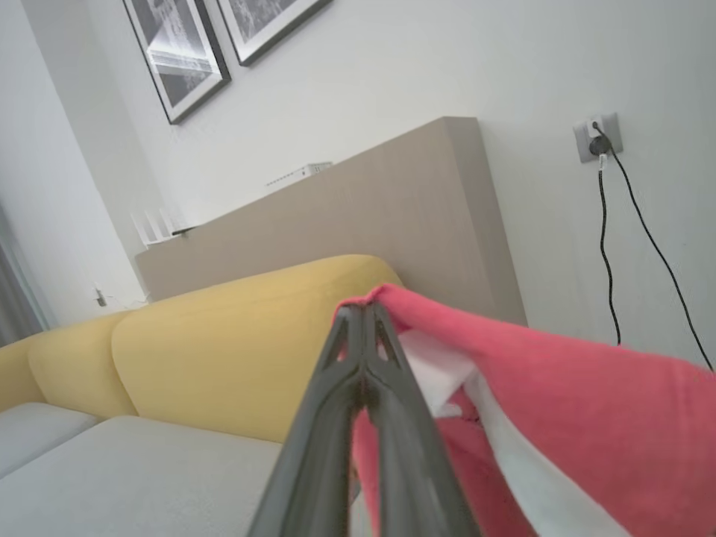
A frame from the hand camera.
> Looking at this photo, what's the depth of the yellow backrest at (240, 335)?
820 mm.
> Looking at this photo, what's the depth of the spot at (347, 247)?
979 mm.
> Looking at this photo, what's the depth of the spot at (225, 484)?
659 mm.
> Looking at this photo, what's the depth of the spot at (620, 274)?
913 mm.
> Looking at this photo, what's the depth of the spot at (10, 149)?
1972 mm.
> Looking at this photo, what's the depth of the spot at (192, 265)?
1400 mm.
